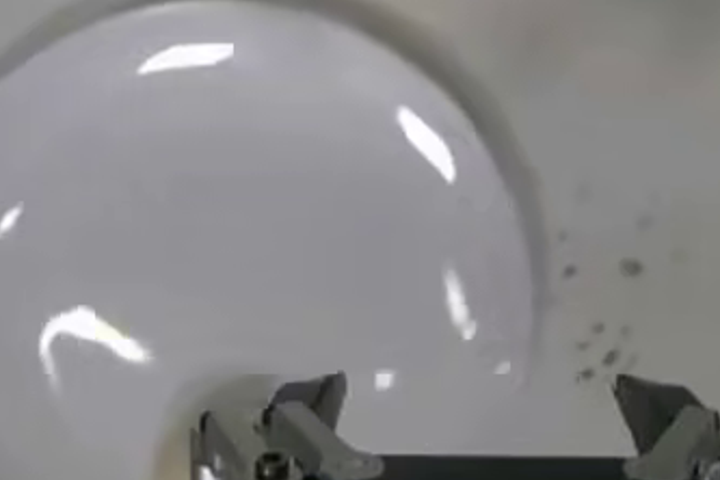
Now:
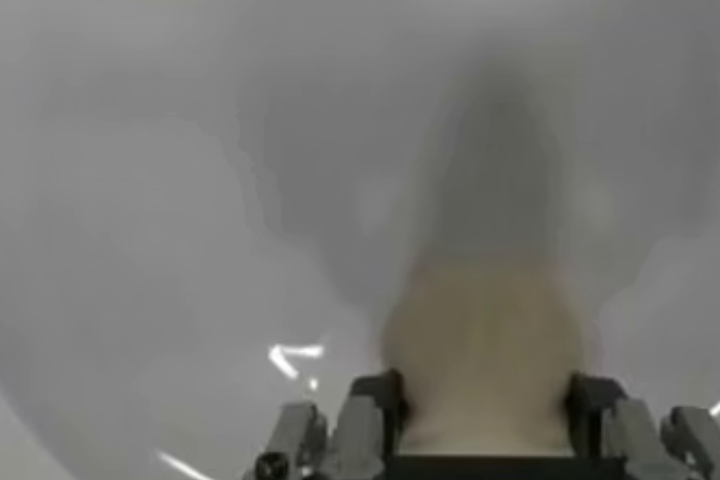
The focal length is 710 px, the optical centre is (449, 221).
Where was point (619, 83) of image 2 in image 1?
[388, 304]
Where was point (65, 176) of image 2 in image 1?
out of view
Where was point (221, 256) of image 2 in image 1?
[95, 365]
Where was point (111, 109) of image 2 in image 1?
[40, 254]
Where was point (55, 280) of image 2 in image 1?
out of view
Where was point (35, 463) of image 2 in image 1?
out of view
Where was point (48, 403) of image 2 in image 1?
out of view
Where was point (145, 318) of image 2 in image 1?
[30, 398]
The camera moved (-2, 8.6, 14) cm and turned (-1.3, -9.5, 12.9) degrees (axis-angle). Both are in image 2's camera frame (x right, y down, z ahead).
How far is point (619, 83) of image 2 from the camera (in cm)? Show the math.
Same point in image 1: (388, 304)
Lens distortion: small
With the camera's turn undone = (388, 304) rotated by (1.3, 9.5, -12.9) degrees = (523, 286)
Shift in y = 286 - 83 = 203 px
Pixels from centre = 286 - 221 = 65 px
Depth = (focal length * move down - pixels from centre * move ahead) / shift = (710 * 8.6 - 65 * 14) / 203 = (6106 - 910) / 203 = 5196 / 203 = 25.6 cm
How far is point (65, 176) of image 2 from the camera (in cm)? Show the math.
Same point in image 1: out of view, so can't triangulate
Depth ~ 24.4 cm
